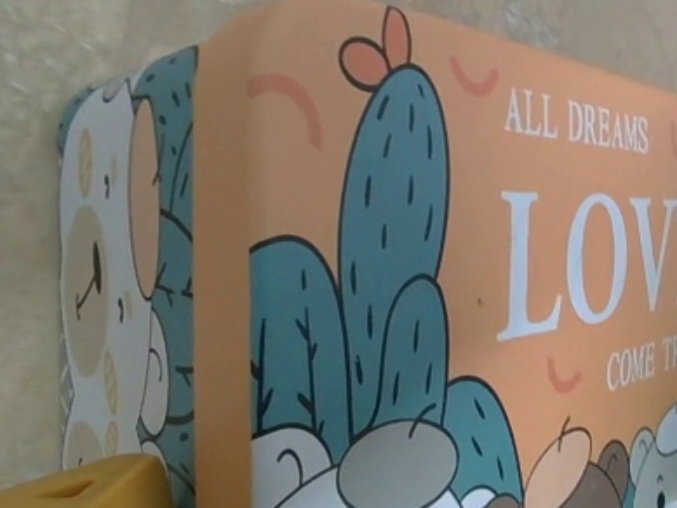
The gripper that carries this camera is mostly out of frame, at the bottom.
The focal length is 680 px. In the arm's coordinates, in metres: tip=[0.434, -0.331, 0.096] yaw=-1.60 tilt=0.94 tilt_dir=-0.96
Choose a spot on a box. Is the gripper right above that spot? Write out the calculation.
Box: at (413, 277)
Spot straight below the gripper: (413, 480)
Error right in the picture ≈ -0.001 m
Error up in the picture ≈ 0.029 m
Picture right, in the arm's axes = (cos(yaw), sin(yaw)) = (cos(-1.60), sin(-1.60)) = (-0.029, -1.000)
Picture up, in the arm's axes = (-sin(yaw), cos(yaw)) = (1.000, -0.029)
Move = error right × picture right + error up × picture up = -0.001 × (-0.029, -1.000) + 0.029 × (1.000, -0.029) = (0.029, 0.000) m
New position = tip + move = (0.434, -0.331) + (0.029, 0.000) = (0.463, -0.331) m
Distance to move = √(0.029² + 0.000²) = 0.029 m
Lined up (within 0.02 m)? 0.029 ≥ 0.02, so no
